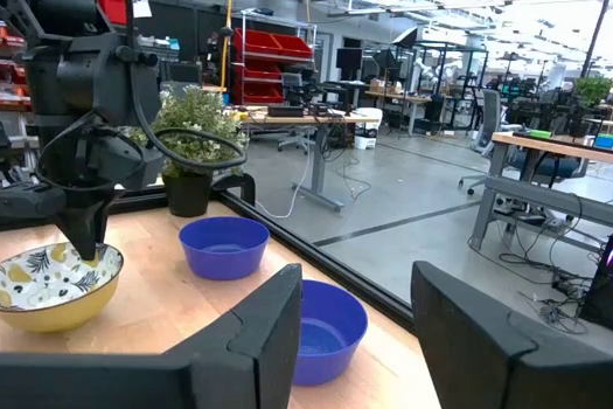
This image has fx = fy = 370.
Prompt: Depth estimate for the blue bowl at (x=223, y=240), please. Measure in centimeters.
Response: 56.2 cm

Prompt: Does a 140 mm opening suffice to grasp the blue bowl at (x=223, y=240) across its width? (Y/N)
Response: Y

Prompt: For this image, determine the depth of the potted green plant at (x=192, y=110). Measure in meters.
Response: 0.586 m

